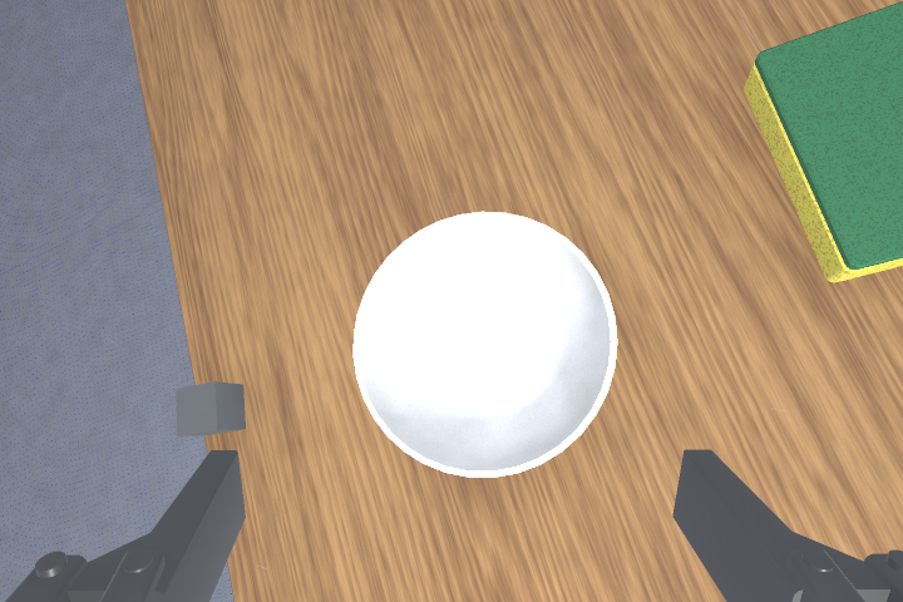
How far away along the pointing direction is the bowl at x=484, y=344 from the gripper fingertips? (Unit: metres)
0.168 m or so.

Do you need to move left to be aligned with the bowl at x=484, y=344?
no

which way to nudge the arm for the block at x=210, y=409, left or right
My answer: left.

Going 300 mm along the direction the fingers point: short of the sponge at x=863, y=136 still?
no

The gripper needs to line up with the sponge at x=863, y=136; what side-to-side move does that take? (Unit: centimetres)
18.6 cm to the right, more or less.

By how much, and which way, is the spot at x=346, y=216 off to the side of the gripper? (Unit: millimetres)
Probably 56 mm to the left.

